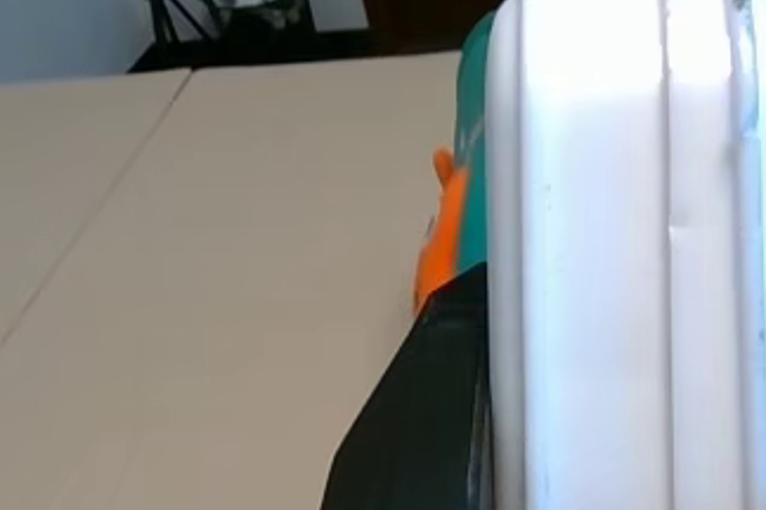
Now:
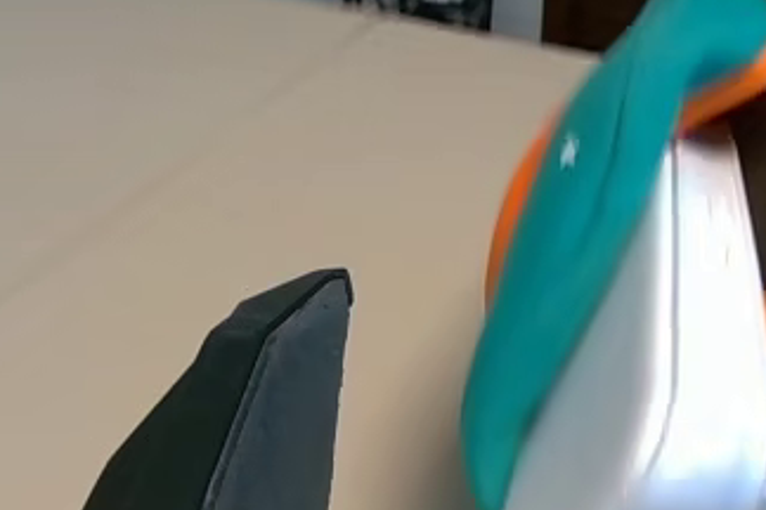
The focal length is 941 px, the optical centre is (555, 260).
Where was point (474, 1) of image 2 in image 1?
out of view
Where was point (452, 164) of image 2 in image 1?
[318, 204]
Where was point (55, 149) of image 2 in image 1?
out of view
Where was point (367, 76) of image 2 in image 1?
[206, 137]
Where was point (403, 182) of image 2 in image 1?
[276, 239]
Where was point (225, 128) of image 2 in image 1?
[80, 235]
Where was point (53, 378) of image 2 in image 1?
out of view
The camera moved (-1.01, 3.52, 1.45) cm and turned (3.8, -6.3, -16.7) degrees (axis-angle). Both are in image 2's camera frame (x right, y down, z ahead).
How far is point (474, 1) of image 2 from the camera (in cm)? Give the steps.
In image 1: out of view, so can't triangulate
Depth by eye: about 225.4 cm
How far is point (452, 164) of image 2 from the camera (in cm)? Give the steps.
In image 1: (318, 204)
Lens distortion: small
With the camera's turn undone = (318, 204) rotated by (-3.8, 6.3, 16.7) degrees = (441, 217)
Shift in y = 217 - 164 = 53 px
Pixels from centre = 217 - 260 = -43 px
Depth = (focal length * move down - pixels from centre * move ahead) / shift = (941 * 3.52 - (-43) * 1.45) / 53 = (3312.32 - (-62.35)) / 53 = 3374.67 / 53 = 63.7 cm
